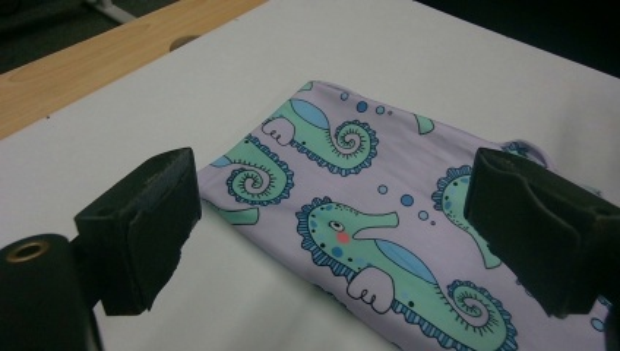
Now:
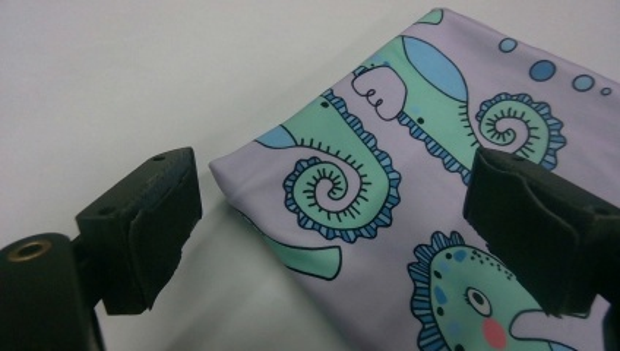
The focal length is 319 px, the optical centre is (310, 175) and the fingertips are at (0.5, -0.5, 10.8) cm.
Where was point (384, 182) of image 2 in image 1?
[284, 176]
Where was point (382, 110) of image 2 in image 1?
[280, 140]
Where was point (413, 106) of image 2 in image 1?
[299, 135]
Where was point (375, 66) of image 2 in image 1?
[274, 118]
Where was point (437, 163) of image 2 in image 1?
[314, 163]
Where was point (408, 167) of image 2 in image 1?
[298, 167]
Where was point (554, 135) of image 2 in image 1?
[372, 138]
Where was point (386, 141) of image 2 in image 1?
[284, 156]
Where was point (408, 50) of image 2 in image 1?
[294, 106]
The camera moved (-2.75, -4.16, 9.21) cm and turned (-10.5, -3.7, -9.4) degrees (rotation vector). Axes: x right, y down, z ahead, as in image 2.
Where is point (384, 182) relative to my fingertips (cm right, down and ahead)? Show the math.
Same point in image 1: (284, 176)
Lens distortion: small
Corrected for the turn = (284, 176) rotated by (10.5, 3.7, 9.4) degrees = (309, 115)
Parallax in x = 309 - 384 = -75 px
Pixels from centre = 309 - 310 = -1 px
Depth = (focal length · move right - pixels from centre · move ahead) / parallax = (319 · (-2.75) - (-1) · 9.21) / (-75) = (-877.25 - (-9.21)) / (-75) = -868.04 / (-75) = 11.6 cm
Right of the camera = (x - centre x) · depth / focal length = (384 - 310) · 11.6 / 319 = 2.7 cm
Down from the camera = (y - centre y) · depth / focal length = (182 - 175) · 11.6 / 319 = 0.3 cm
Offset = (right, down, depth) - fingertips = (2.7, 0.3, 11.6) - (0.5, -0.5, 10.8) = (2.2, 0.8, 0.8) cm
Would closing now pinch that exact spot? maybe
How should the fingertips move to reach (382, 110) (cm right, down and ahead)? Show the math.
Same point in image 1: (280, 140)
Lens distortion: small
Corrected for the turn = (280, 140) rotated by (10.5, 3.7, 9.4) degrees = (311, 76)
Parallax in x = 311 - 382 = -71 px
Pixels from centre = 311 - 310 = 1 px
Depth = (focal length · move right - pixels from centre · move ahead) / parallax = (319 · (-2.75) - 1 · 9.21) / (-71) = (-877.25 - 9.21) / (-71) = -886.46 / (-71) = 12.5 cm
Right of the camera = (x - centre x) · depth / focal length = (382 - 310) · 12.5 / 319 = 2.8 cm
Down from the camera = (y - centre y) · depth / focal length = (110 - 175) · 12.5 / 319 = -2.5 cm
Offset = (right, down, depth) - fingertips = (2.8, -2.5, 12.5) - (0.5, -0.5, 10.8) = (2.3, -2.0, 1.7) cm
Would closing now pinch that exact spot? no
